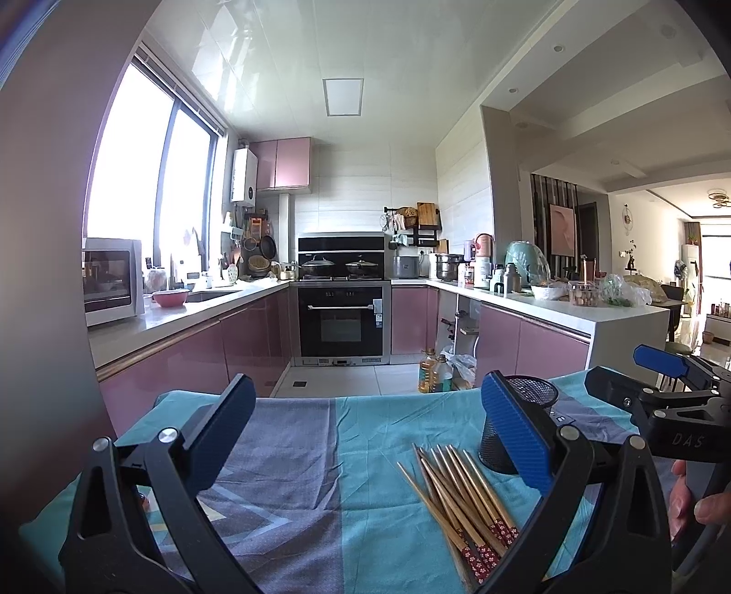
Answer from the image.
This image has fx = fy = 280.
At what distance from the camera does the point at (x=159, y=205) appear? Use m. 1.34 metres from the camera.
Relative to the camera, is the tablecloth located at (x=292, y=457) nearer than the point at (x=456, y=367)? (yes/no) yes
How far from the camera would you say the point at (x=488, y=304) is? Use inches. Approximately 54 inches.
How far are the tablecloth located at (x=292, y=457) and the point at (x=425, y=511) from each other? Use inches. 7 inches or so.
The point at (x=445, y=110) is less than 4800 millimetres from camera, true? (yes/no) yes
